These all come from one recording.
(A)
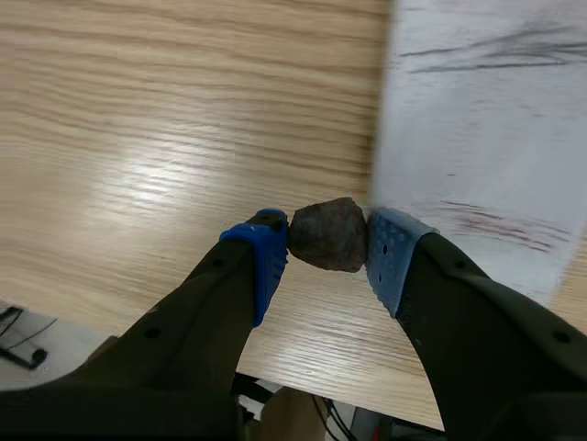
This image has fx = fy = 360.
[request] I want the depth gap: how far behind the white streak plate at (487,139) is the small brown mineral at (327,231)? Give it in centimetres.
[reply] The gap is 3.4 cm.
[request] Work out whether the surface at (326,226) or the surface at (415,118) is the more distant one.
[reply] The surface at (326,226) is further away.
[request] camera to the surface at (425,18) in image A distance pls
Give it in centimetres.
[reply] 8.4 cm or so.
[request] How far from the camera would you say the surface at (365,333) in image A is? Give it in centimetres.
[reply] 16.0 cm.
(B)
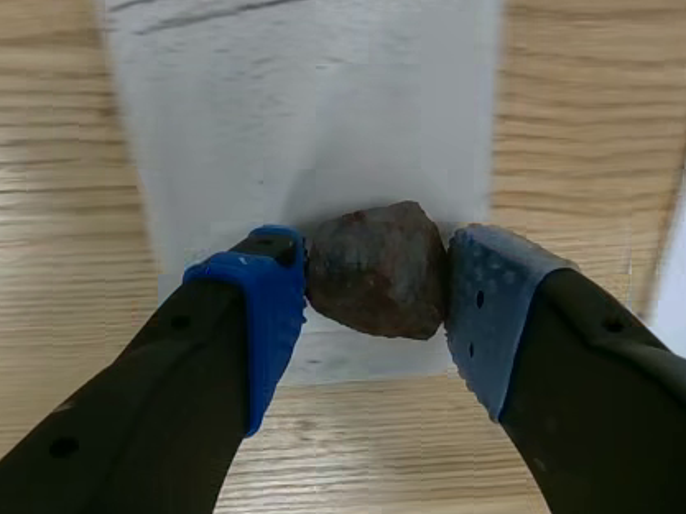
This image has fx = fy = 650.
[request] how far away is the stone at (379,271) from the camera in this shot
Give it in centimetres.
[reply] Maybe 12.8 cm.
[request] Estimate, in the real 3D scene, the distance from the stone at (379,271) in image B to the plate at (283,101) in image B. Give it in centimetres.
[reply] I get 4.0 cm.
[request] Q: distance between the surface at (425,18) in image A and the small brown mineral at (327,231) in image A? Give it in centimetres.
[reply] About 7.0 cm apart.
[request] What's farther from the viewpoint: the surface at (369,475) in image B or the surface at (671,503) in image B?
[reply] I think the surface at (369,475) in image B.
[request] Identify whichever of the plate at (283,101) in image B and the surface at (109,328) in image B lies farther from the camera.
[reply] That would be the surface at (109,328) in image B.
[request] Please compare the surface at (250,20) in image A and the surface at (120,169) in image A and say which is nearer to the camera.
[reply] It's the surface at (250,20) in image A.
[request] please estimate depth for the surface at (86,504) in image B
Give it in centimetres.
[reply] About 6.6 cm.
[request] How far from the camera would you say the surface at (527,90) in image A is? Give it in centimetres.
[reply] It's about 8.6 cm away.
